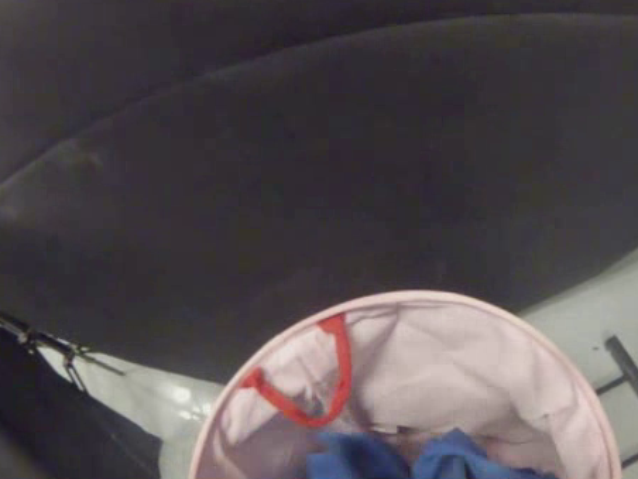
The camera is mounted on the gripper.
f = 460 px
What's the distance from my viewpoint to the spot at pixel (220, 132)?
0.454 m
Is the spot at pixel (537, 410) located more distant from the camera compared to the spot at pixel (211, 191)?
no
Compared to the spot at pixel (191, 93), how much farther from the lens is the spot at pixel (24, 365)?
0.245 m
The spot at pixel (378, 21) nearer to the lens than the spot at pixel (576, 212)?
yes
Find the distance between the spot at pixel (576, 212) and the spot at pixel (220, 132).
0.522 m
